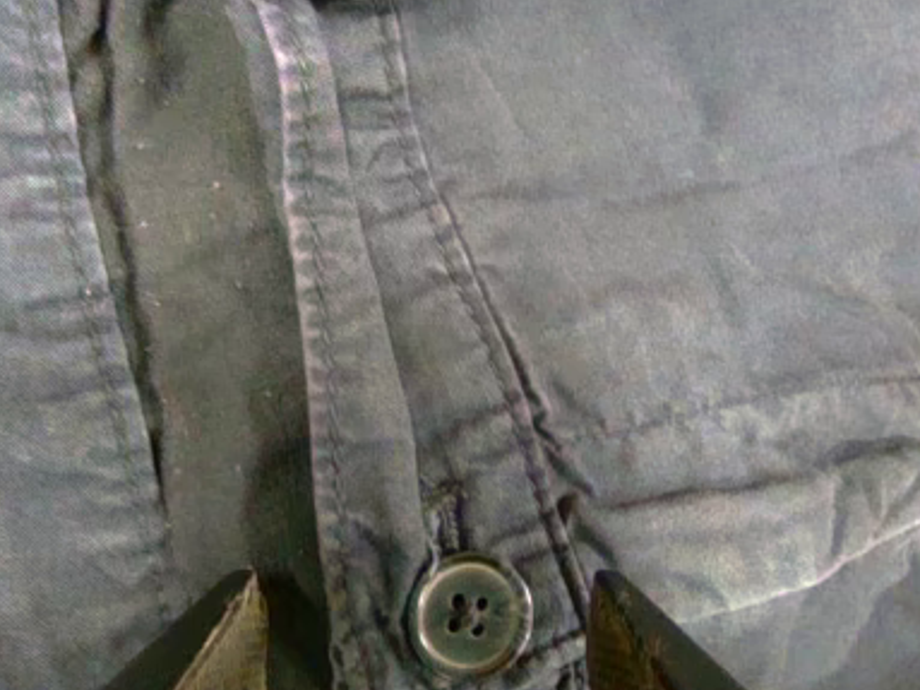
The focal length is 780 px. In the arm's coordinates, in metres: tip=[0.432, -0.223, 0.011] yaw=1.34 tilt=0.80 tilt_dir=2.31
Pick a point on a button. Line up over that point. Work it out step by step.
Button: pixel (469, 616)
Going straight down, the gripper lands at: (374, 593)
Offset right in the picture ≈ 0.013 m
Offset up in the picture ≈ -0.003 m
Picture right, in the arm's axes = (cos(yaw), sin(yaw)) = (cos(1.34), sin(1.34)) = (0.229, 0.973)
Picture up, in the arm's axes = (-sin(yaw), cos(yaw)) = (-0.973, 0.229)
Move = offset right × picture right + offset up × picture up = 0.013 × (0.229, 0.973) + (-0.003) × (-0.973, 0.229) = (0.006, 0.012) m
Goal = tip + move = (0.432, -0.223) + (0.006, 0.012) = (0.438, -0.211) m
Length of the move = √(0.006² + 0.012²) = 0.013 m
Lined up before moving (within 0.02 m)? 0.013 < 0.02, so yes
